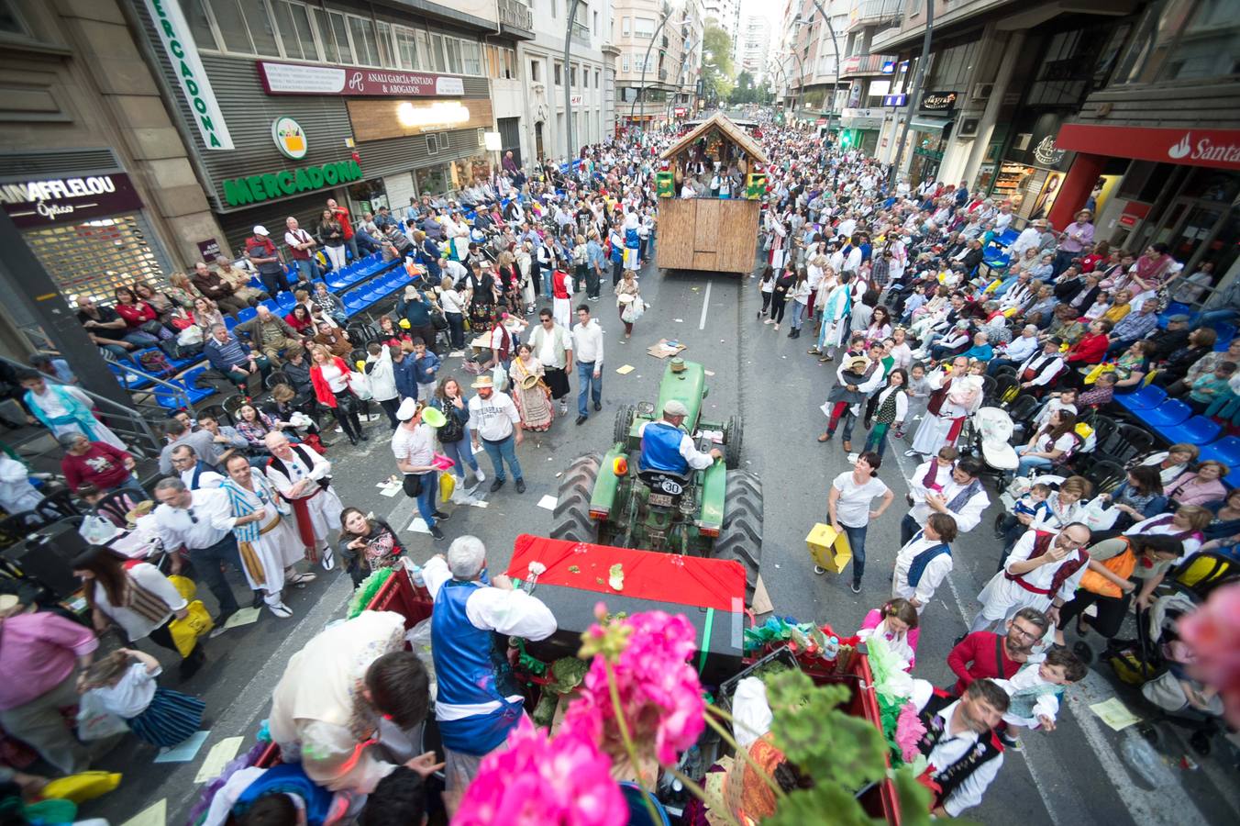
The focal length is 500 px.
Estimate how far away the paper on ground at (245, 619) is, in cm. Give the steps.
Endpoints: (224, 627), (261, 609)
Actual size ≈ 42.0 cm
Apparent size = √((261 - 224)² + (627 - 609)²) = 41 px
Depth = focal length × actual size / apparent size = 500 × 42.0 / 41 = 512.2 cm
